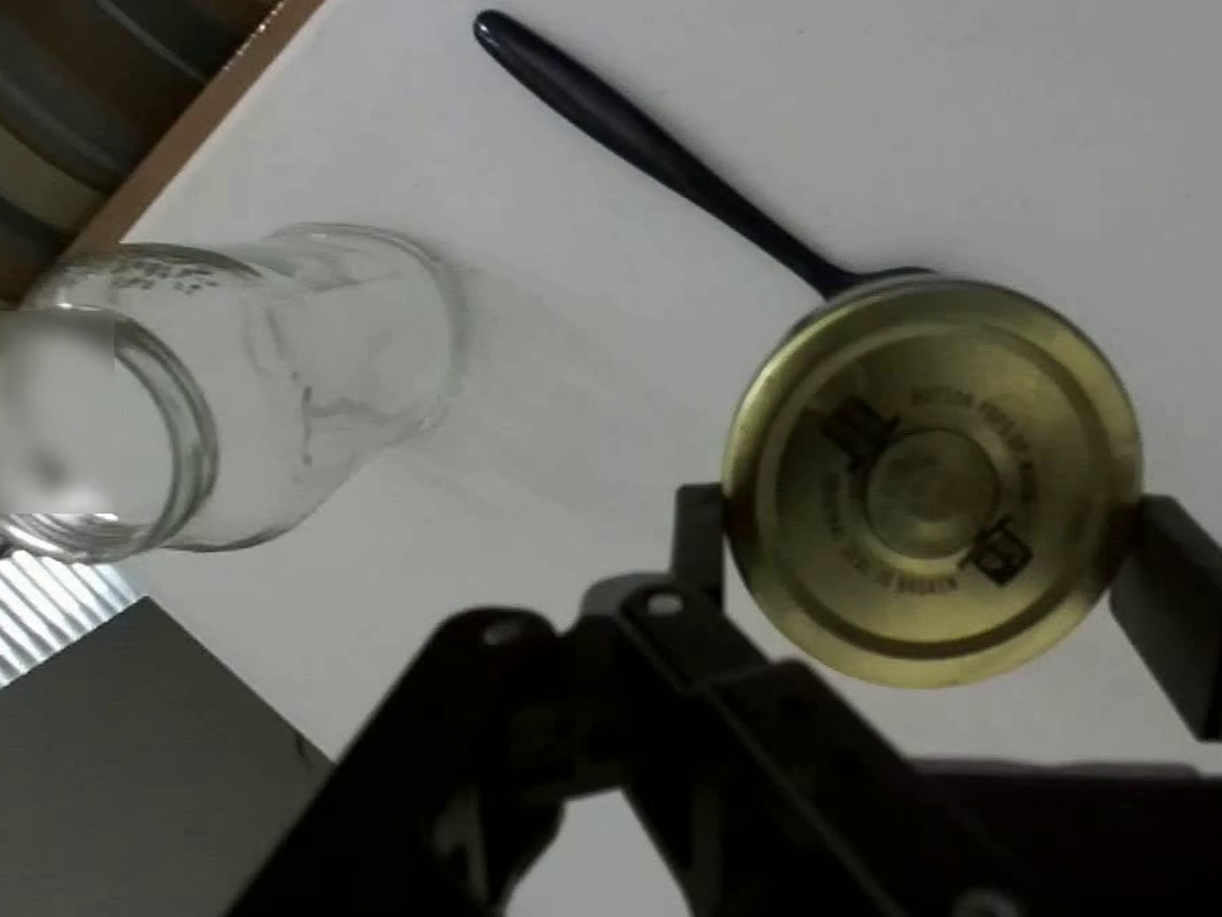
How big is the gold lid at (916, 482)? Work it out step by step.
Real span ≈ 6.5 cm
Opposite edges: (724, 482), (1139, 482)
Span in the image = 1139 − 724 = 415 px
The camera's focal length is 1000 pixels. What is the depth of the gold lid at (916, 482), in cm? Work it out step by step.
Distance = focal length × real span ÷ span in the image = 1000 × 6.5 ÷ 415 = 15.7 cm
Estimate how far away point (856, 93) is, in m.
0.358
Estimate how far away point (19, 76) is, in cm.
41.8
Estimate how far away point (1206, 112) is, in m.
0.352
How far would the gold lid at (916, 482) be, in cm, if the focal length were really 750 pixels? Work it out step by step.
Distance = focal length × real span ÷ span in the image = 750 × 6.5 ÷ 415 = 11.7 cm
